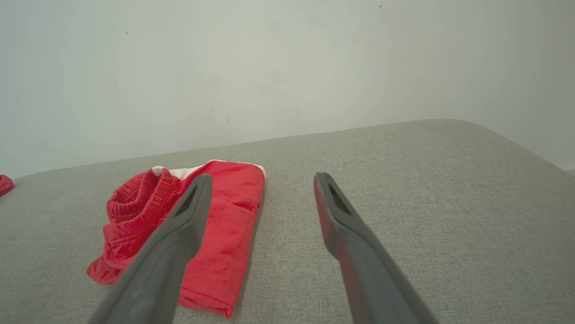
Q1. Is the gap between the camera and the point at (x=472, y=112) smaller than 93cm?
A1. Yes.

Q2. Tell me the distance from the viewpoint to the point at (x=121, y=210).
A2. 23.4cm.

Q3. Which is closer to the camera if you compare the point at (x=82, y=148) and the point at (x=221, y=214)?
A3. The point at (x=221, y=214).

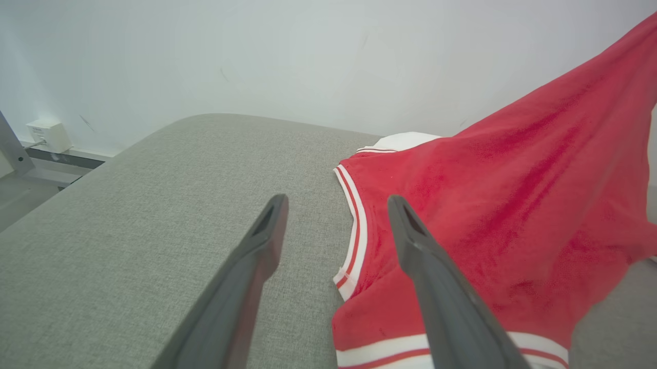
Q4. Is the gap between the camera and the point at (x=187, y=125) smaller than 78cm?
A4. Yes.

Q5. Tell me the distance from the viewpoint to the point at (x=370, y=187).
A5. 27.1cm.

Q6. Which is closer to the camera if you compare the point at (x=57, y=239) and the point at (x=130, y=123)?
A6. The point at (x=57, y=239).

